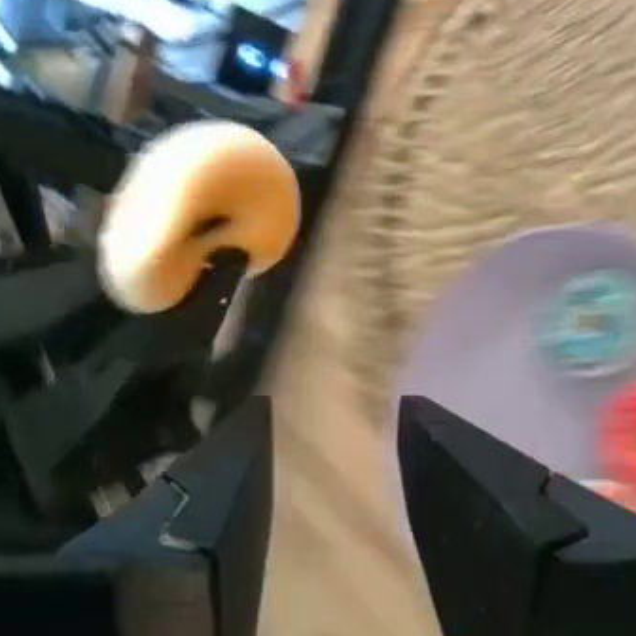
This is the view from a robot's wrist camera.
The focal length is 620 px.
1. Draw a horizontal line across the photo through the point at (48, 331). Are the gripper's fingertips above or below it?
below
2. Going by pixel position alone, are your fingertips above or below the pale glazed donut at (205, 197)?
below
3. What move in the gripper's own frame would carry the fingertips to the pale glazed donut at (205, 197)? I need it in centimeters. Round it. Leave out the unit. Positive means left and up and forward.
(+3, +3, +5)
